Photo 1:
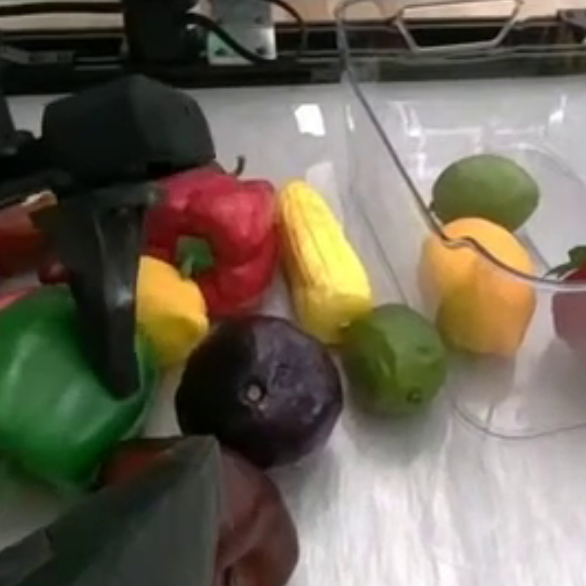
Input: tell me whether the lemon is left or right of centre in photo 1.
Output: right
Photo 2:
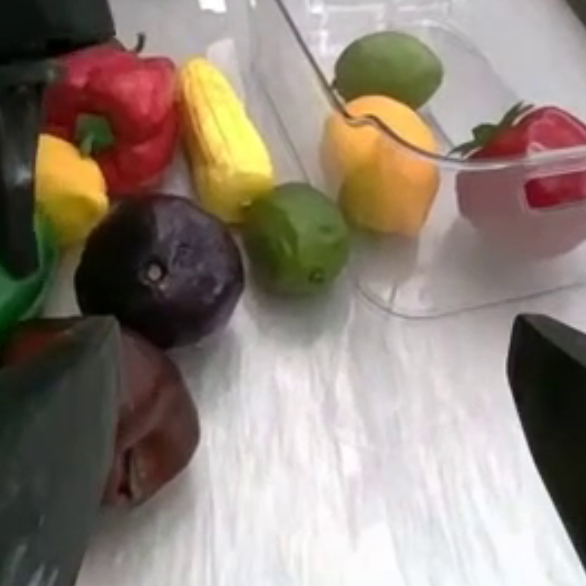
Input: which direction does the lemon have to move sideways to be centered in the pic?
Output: left
